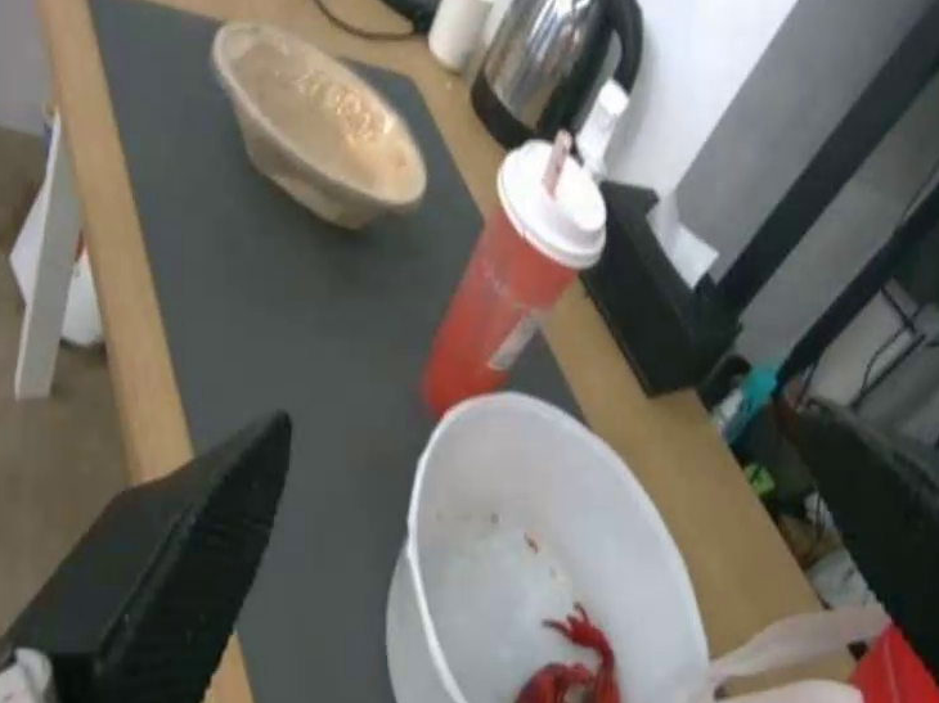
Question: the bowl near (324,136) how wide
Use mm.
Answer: Looks like 126 millimeters.

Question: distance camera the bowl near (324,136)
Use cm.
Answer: Its depth is about 63.5 centimeters.

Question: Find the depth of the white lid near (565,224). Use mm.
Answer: Close to 437 millimeters.

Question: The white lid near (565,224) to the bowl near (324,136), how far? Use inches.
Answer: Just about 12.4 inches.

